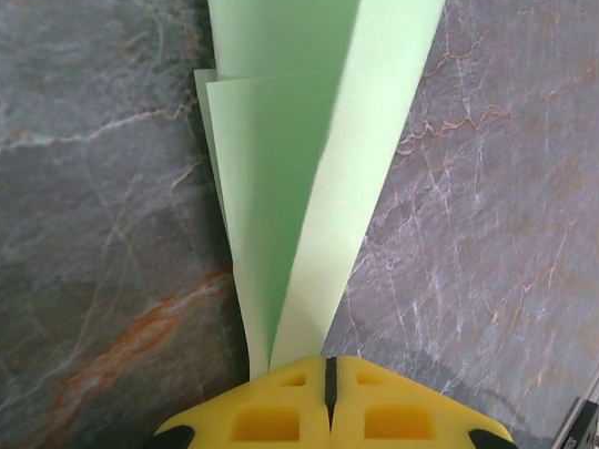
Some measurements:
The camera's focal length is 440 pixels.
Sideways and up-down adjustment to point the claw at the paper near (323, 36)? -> left 1 millimeter, then up 68 millimeters
